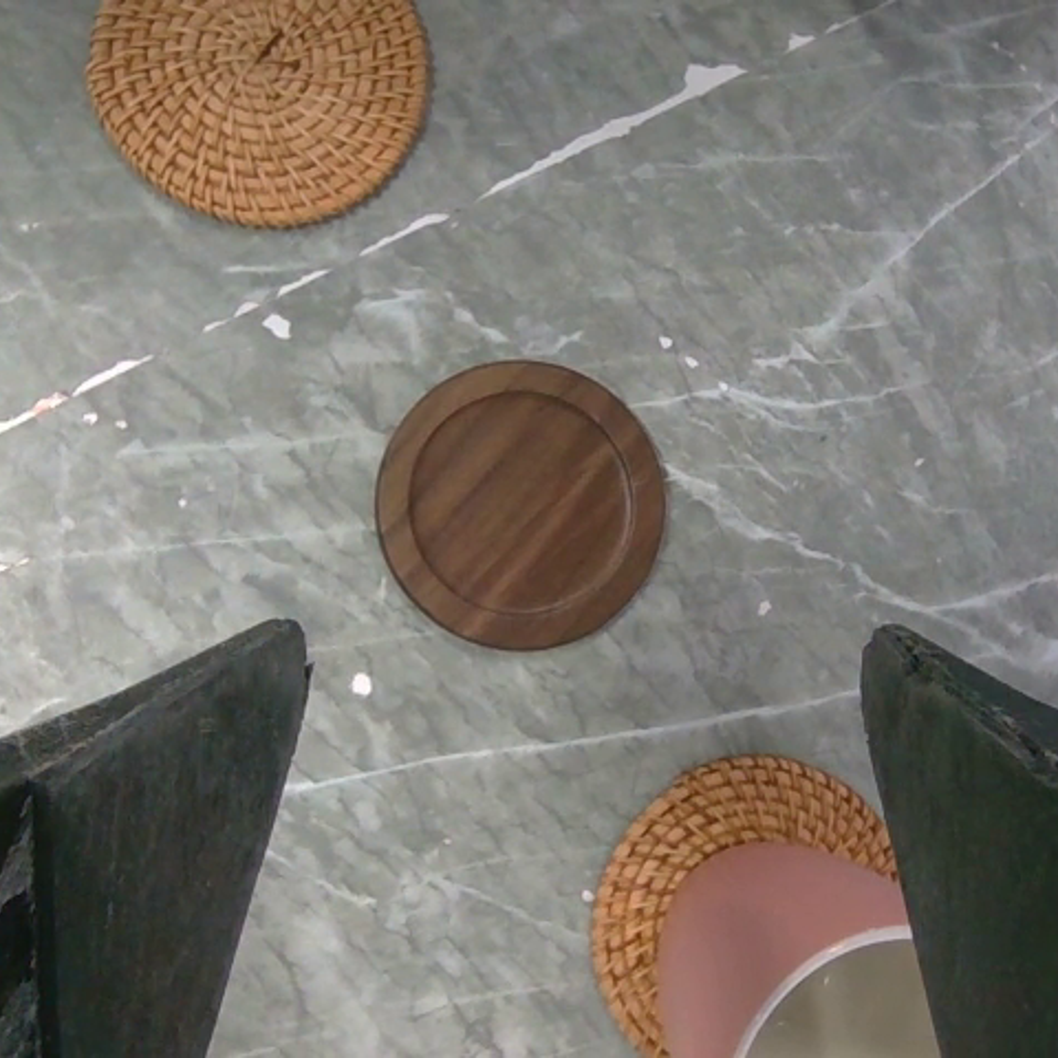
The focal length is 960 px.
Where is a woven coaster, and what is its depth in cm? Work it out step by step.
Pixel: (261, 93)
Endpoints: (98, 113), (424, 113)
Apparent size = 424 - 98 = 326 px
Actual size ≈ 9.5 cm
Distance = focal length · actual size / apparent size = 960 · 9.5 / 326 = 28.0 cm
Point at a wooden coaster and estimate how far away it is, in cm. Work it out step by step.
Pixel: (521, 490)
Endpoints: (521, 362), (521, 649)
Apparent size = 649 - 362 = 287 px
Actual size ≈ 8.9 cm
Distance = focal length · actual size / apparent size = 960 · 8.9 / 287 = 29.8 cm
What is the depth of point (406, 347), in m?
0.299
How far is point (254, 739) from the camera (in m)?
0.129
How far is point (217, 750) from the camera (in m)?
0.117
